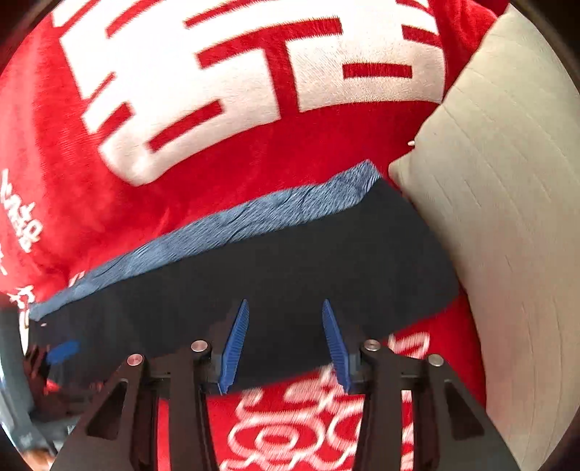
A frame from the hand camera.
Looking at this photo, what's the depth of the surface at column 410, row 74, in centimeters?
14.9 centimeters.
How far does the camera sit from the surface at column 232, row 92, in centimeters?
15.5 centimeters.
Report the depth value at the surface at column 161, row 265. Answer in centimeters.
20.3 centimeters.
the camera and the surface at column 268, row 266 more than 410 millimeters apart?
No.
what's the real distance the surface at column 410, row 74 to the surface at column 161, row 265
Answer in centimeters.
32.4 centimeters.
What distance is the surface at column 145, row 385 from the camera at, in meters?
0.056 meters.
